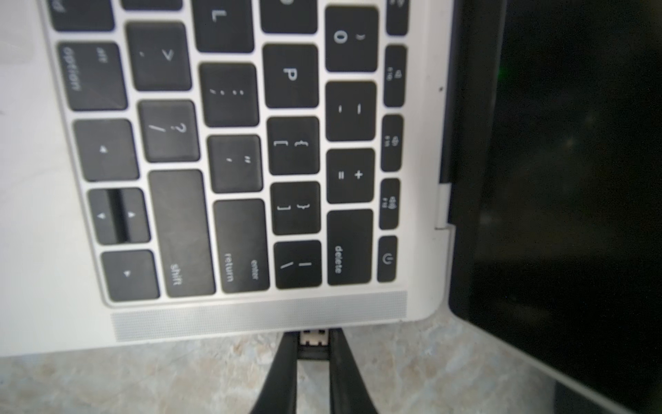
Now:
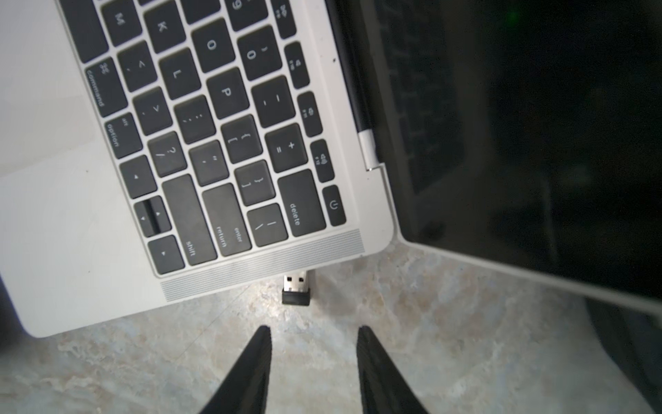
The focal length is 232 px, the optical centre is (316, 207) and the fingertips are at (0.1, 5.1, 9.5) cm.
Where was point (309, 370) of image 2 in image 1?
out of view
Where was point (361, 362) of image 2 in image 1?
out of view
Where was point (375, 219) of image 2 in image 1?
[427, 284]
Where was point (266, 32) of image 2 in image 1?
[369, 15]
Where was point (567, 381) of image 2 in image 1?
out of view
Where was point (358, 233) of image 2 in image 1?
[405, 296]
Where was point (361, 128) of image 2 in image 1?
[445, 179]
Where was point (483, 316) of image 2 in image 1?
[477, 389]
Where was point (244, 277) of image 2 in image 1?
[248, 325]
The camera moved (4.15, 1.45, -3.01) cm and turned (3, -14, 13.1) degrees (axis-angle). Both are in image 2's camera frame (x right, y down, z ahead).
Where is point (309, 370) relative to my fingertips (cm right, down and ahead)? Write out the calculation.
Same point in image 1: out of view, so can't triangulate
Depth ≈ 13.3 cm
Right of the camera ≈ -0.4 cm
Down from the camera ≈ 8.7 cm
Offset = (right, down, depth) − fingertips = (-0.4, 8.7, 13.3) − (0.1, 5.1, 9.5) = (-0.5, 3.6, 3.8) cm
Between the fingers? no
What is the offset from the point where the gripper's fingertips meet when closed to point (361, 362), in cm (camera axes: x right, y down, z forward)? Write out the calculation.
Same point in image 1: out of view, so can't triangulate
Depth ≈ 8.8 cm
Right of the camera ≈ 1.7 cm
Down from the camera ≈ 5.5 cm
Offset = (right, down, depth) − fingertips = (1.7, 5.5, 8.8) − (0.1, 5.1, 9.5) = (1.6, 0.4, -0.7) cm
Between the fingers? yes
